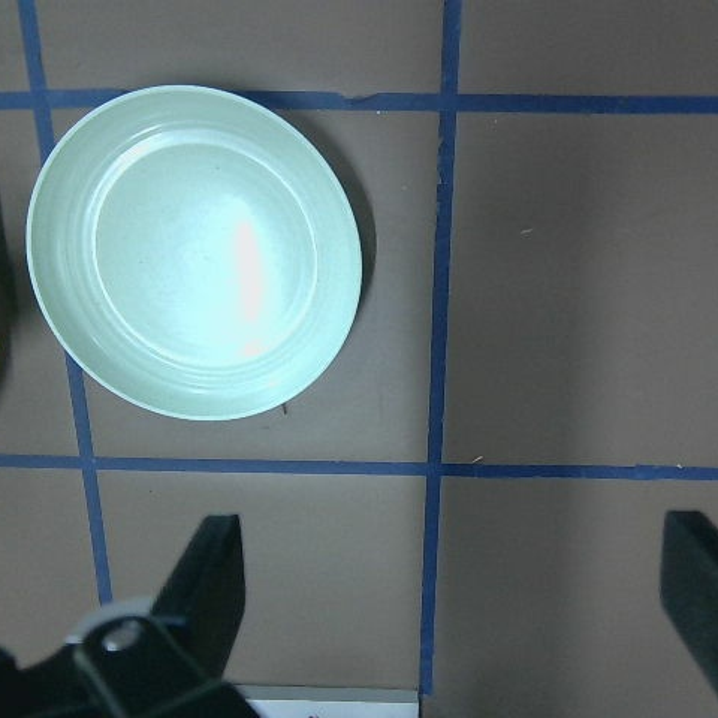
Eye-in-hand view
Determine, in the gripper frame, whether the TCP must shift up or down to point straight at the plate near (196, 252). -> up
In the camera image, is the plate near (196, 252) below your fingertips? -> no
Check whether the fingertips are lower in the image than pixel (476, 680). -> no
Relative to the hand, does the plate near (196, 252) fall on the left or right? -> left
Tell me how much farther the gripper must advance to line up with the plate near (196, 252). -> 11.0 in
